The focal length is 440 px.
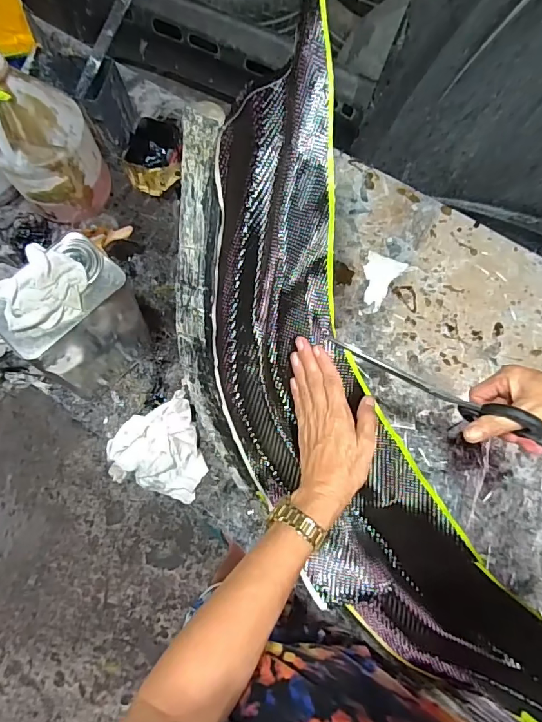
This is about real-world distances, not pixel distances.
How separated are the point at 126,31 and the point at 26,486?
1.714m

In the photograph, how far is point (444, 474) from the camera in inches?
27.20

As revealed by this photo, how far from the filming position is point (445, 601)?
1.811 feet

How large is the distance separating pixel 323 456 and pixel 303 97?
362 mm

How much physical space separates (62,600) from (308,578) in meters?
1.195

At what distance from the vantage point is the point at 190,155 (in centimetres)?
38.1

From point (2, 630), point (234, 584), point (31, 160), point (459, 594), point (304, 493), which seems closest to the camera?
point (234, 584)

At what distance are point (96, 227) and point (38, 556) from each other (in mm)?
1136

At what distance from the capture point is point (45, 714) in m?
1.295

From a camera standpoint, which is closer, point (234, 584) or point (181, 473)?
point (234, 584)

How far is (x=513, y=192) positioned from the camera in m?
1.315

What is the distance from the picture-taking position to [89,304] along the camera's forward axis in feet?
1.740

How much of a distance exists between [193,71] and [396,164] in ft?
2.962

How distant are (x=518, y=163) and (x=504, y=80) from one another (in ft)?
0.743

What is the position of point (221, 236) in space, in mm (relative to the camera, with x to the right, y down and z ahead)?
(-46, -114, 401)

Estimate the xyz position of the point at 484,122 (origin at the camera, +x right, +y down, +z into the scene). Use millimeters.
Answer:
(592, -664, 1234)

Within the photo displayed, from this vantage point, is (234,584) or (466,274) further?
(466,274)

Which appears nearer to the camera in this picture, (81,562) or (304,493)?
(304,493)

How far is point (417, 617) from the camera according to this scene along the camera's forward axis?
544mm

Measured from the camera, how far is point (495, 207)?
1366 millimetres

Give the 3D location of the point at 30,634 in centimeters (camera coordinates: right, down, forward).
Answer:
(-73.6, 83.7, 135.3)

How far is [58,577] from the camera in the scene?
4.523 feet

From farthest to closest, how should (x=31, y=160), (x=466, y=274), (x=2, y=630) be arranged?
1. (x=2, y=630)
2. (x=466, y=274)
3. (x=31, y=160)
